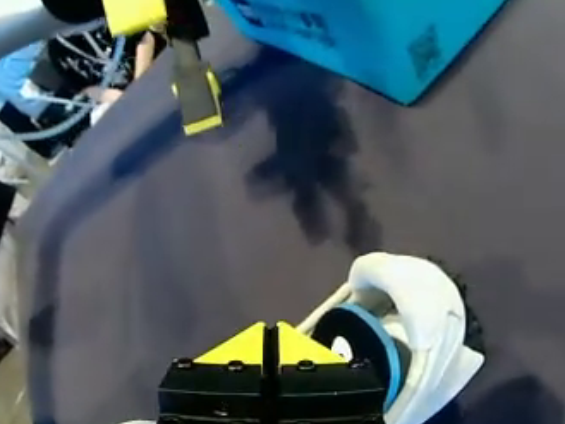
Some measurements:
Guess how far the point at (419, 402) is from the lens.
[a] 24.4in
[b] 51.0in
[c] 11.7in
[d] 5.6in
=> [d]
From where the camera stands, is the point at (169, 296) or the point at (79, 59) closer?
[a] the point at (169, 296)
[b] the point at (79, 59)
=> [a]
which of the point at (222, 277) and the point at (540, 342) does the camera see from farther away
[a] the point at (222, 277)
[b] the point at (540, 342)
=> [a]
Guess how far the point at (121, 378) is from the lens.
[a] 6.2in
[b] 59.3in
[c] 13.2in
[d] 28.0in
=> [c]
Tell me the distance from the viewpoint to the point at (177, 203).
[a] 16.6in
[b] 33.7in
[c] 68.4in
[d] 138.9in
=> [a]
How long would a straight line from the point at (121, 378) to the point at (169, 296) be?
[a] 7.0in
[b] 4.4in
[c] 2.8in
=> [b]
